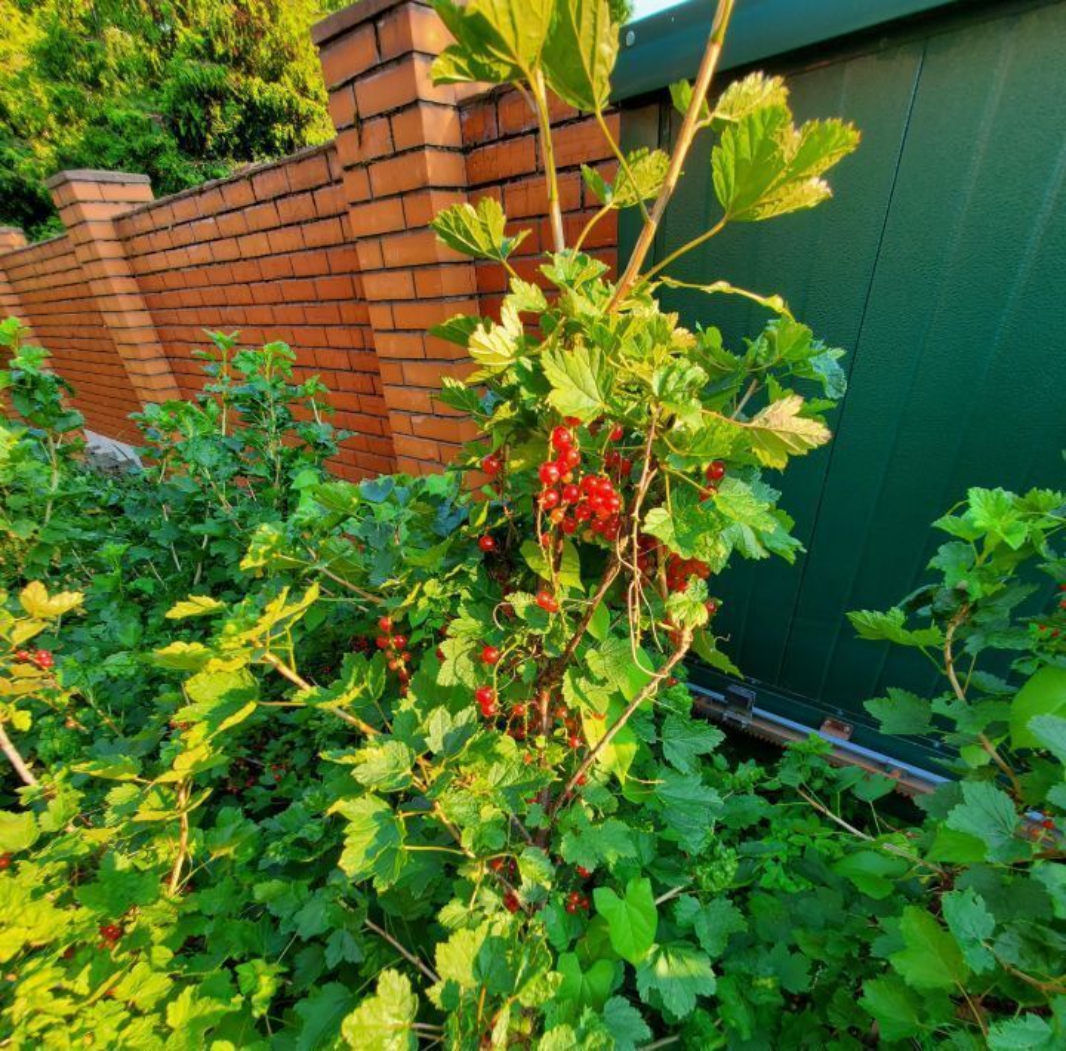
From the lens, the brick cap at (96, 176) is about 2754 millimeters away.
The range from the camera to the thin branch at (964, 700) is 821 millimeters.
Along the camera's viewing axis, the brick pillar at (116, 271) is 2904 millimeters out.
